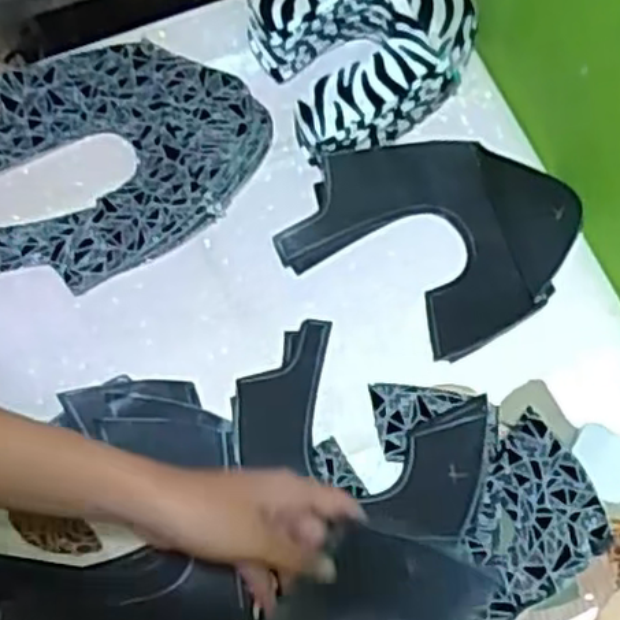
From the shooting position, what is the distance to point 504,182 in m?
0.738

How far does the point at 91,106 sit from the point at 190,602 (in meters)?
0.402

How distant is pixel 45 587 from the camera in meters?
0.606

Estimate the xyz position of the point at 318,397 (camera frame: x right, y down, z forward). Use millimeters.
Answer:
(6, 66, 675)

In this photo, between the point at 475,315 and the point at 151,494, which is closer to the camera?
the point at 151,494

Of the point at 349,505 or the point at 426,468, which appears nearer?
the point at 349,505

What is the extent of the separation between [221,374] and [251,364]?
0.079 ft

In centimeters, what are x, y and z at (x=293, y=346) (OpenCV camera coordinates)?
(-1.3, 2.9, 68.8)

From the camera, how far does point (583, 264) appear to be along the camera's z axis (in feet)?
2.356

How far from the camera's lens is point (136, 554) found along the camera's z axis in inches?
24.38

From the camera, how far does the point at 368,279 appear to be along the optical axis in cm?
71.4

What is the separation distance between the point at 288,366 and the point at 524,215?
0.228m

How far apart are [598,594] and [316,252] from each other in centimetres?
32.8

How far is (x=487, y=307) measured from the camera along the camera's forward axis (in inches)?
27.60

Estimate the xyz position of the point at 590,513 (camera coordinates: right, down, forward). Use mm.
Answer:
(182, 133, 579)

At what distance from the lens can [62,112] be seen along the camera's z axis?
0.736m

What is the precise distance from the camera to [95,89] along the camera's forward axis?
74.0 centimetres

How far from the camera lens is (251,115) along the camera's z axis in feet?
2.424

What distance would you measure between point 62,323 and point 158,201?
12.1 centimetres

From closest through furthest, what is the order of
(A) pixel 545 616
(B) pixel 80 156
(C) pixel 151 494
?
(C) pixel 151 494 → (A) pixel 545 616 → (B) pixel 80 156

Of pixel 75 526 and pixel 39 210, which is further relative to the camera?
pixel 39 210

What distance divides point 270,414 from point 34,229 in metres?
0.241

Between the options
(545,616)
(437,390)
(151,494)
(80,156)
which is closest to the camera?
(151,494)
